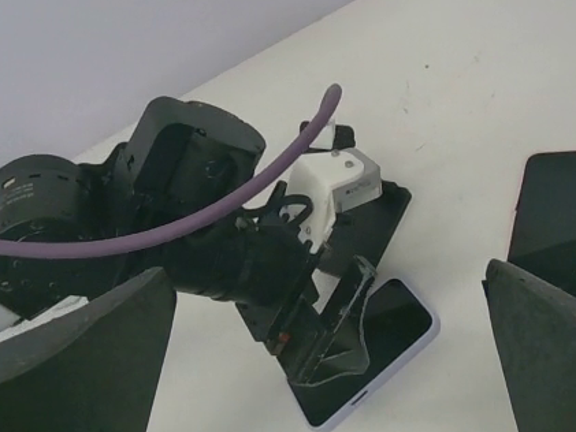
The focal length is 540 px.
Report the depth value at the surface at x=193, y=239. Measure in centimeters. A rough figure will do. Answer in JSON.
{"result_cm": 33}

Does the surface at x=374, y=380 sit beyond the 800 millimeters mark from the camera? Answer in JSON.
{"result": false}

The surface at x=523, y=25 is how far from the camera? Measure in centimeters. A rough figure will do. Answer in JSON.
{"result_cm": 59}

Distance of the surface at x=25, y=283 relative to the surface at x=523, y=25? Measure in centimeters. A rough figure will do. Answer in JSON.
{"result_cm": 57}

